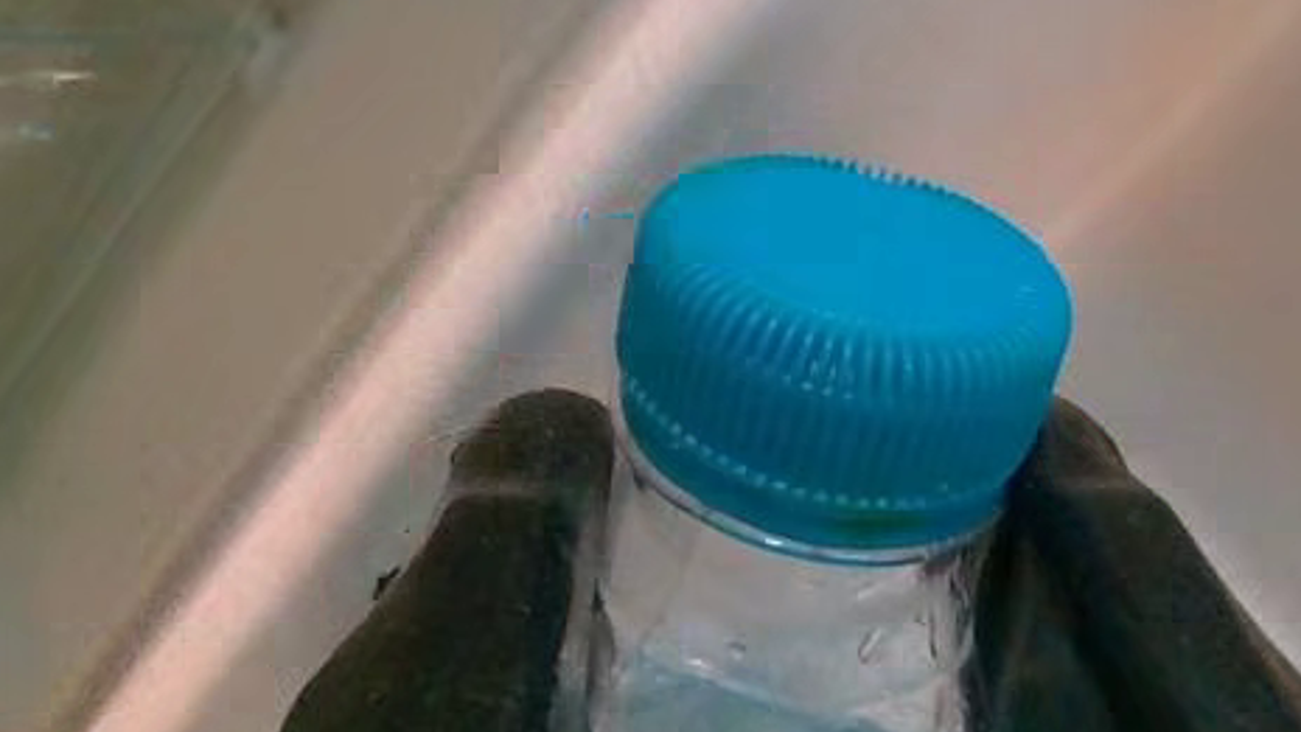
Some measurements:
the blue cap located at column 842, row 335 grasp width (inches) = 1
camera range to the blue cap located at column 842, row 335 (inches) = 3
